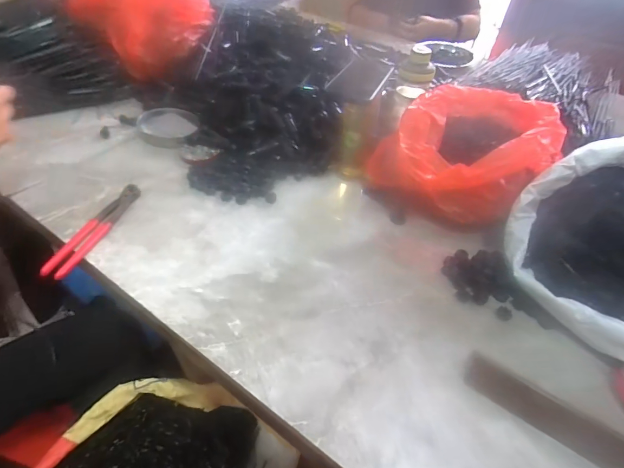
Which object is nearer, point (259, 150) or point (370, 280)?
point (370, 280)

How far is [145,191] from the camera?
2.177 feet

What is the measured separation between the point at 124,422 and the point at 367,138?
0.662 meters

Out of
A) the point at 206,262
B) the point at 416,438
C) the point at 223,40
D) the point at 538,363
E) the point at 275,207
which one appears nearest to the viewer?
the point at 416,438

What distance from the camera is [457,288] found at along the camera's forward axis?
21.35 inches

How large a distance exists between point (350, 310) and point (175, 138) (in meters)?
0.534

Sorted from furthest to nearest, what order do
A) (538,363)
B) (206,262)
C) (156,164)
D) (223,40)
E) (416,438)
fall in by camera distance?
(223,40) → (156,164) → (206,262) → (538,363) → (416,438)

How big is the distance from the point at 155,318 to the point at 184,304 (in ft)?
0.134

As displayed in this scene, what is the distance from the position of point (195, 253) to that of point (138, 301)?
10.5cm

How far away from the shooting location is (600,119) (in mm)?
999

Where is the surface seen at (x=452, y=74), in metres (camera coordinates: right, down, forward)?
(0.418, -0.476, 1.111)

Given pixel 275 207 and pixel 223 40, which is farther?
pixel 223 40

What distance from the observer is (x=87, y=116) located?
0.853m

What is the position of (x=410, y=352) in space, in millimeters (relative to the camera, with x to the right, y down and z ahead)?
(124, 148, 466)

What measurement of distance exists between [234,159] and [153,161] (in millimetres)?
159

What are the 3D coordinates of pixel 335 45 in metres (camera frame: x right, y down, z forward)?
(0.058, -0.463, 0.912)

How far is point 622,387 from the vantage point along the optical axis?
0.432 meters

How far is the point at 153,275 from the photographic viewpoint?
1.769 ft

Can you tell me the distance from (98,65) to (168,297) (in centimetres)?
73.6

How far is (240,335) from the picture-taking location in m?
0.475

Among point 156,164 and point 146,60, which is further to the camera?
point 146,60

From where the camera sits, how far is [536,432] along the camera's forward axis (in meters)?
0.403

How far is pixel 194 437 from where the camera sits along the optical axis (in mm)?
646
